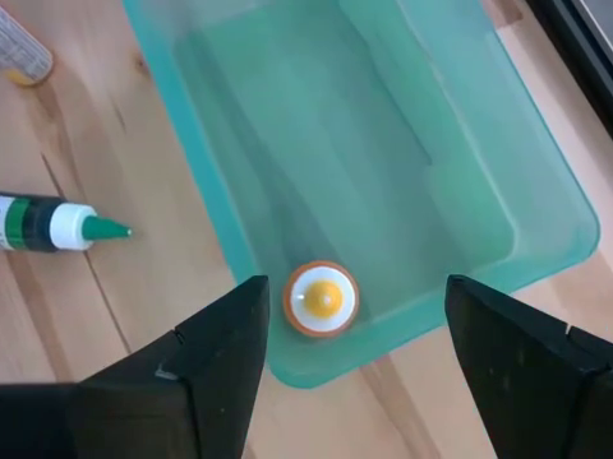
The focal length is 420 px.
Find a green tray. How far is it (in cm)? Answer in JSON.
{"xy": [483, 167], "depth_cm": 28.5}
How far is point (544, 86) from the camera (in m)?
0.298
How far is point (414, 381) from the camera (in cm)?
26.0
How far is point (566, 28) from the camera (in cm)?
28.9
